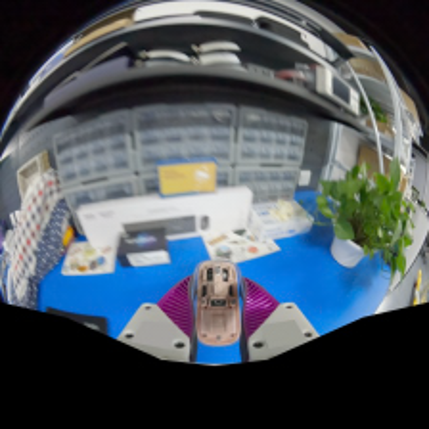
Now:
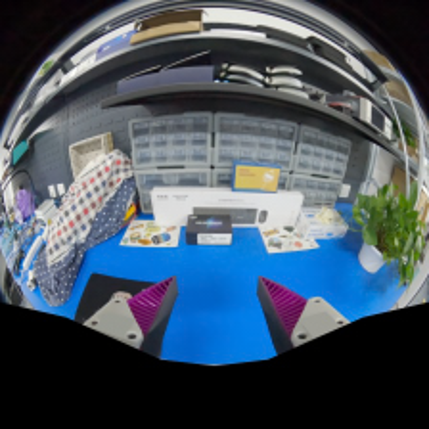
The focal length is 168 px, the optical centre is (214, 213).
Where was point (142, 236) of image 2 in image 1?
[80, 262]
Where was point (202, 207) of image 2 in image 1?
[130, 222]
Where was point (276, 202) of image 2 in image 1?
[218, 203]
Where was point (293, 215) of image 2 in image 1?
[243, 215]
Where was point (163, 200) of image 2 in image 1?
[91, 219]
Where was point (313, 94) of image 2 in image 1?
[258, 74]
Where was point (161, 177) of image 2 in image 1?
[88, 193]
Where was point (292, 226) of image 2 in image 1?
[243, 229]
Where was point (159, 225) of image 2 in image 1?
[95, 247]
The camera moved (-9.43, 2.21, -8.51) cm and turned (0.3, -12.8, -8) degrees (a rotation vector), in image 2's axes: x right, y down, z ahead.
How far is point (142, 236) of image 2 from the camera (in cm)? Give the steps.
Same point in image 1: (80, 262)
Lens distortion: too large to triangulate
Estimated depth ≈ 55.2 cm
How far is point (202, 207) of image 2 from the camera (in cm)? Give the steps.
Same point in image 1: (130, 222)
Lens distortion: too large to triangulate
Estimated depth ≈ 56.5 cm
